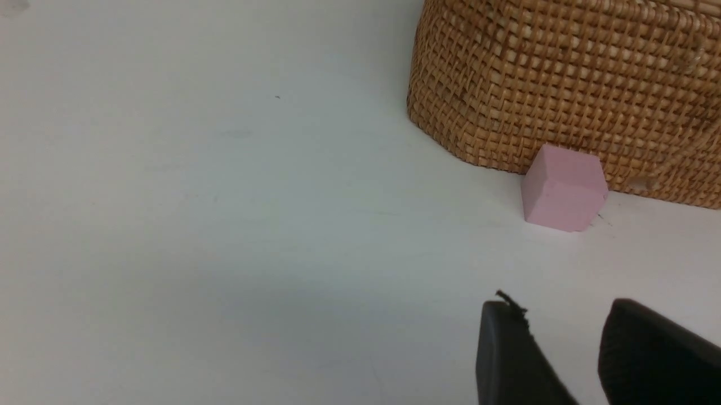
Prompt: Tell me the distance between the camera and pixel [382, 293].
Response: About 251 mm.

Prompt: In this image, which is closer: pixel [657, 343] or pixel [437, 226]?
Response: Going with pixel [657, 343].

Prompt: Camera distance of pixel [16, 386]?
Response: 192 mm, roughly.

Prompt: Camera distance of pixel [120, 111]?
Response: About 318 mm.

Prompt: What distance separates pixel [84, 310] from the camera?
Response: 219 mm or so.

Prompt: camera to pixel [372, 219] distance pls
Response: It's roughly 287 mm from the lens.

Prompt: How much distance lies between pixel [16, 386] and pixel [372, 219], point to point?
Response: It comes to 177 mm.

Prompt: Could you work out the distance between pixel [120, 111] and pixel [657, 343]?
Response: roughly 315 mm

